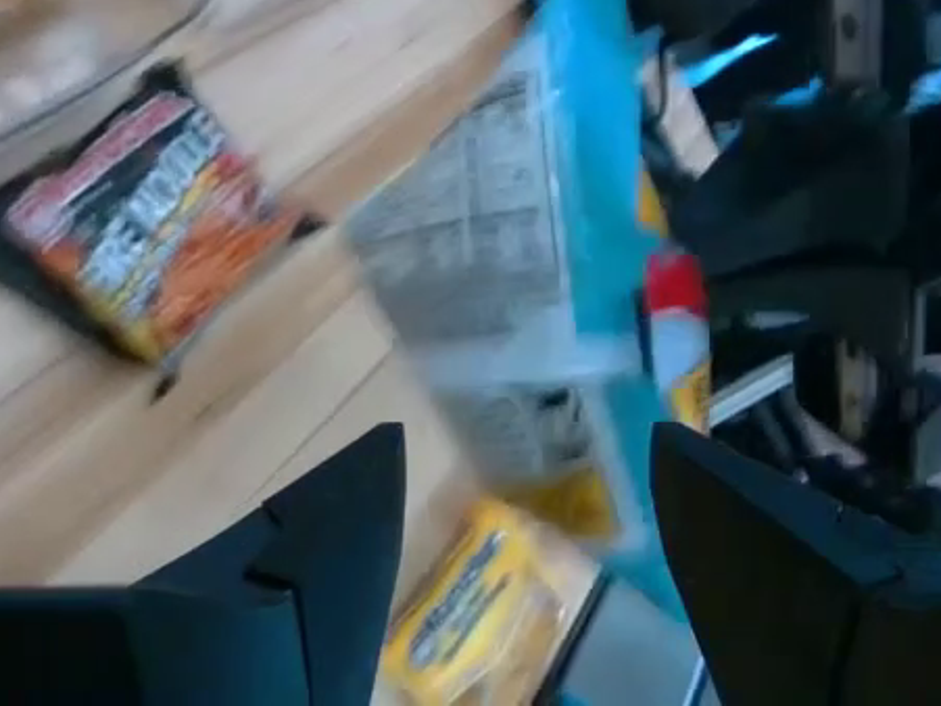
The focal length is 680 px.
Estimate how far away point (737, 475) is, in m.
0.084
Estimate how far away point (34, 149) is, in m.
0.326
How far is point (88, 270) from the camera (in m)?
0.306
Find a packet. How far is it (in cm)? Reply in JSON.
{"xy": [140, 216], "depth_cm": 31.6}
